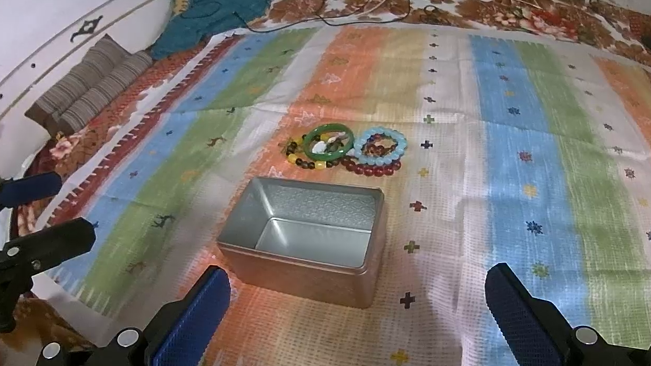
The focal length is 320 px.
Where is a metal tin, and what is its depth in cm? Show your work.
Pixel: (312, 241)
Endpoints: (292, 294), (311, 182)
Apparent size = sqrt((311 - 292)**2 + (294 - 182)**2) = 114 px
Physical size ~ 11.1 cm
Distance = focal length * physical size / apparent size = 320 * 11.1 / 114 = 31.2 cm
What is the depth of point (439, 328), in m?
0.253
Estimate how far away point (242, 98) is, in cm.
56.5
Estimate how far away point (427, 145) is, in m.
0.437
